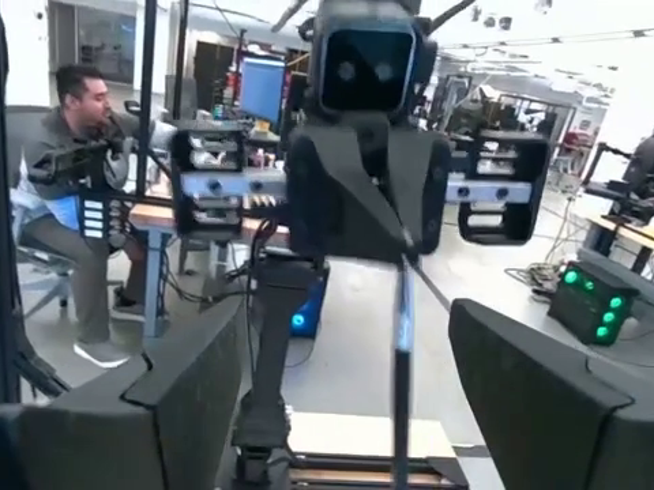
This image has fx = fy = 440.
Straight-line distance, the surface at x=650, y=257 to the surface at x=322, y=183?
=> 397.8 centimetres.
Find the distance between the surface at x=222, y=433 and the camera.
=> 8.9 centimetres.
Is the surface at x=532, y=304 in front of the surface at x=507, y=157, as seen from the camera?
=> No.
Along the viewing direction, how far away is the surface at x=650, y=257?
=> 335.5 centimetres.
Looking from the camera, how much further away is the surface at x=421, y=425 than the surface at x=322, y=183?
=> 74.0 centimetres.
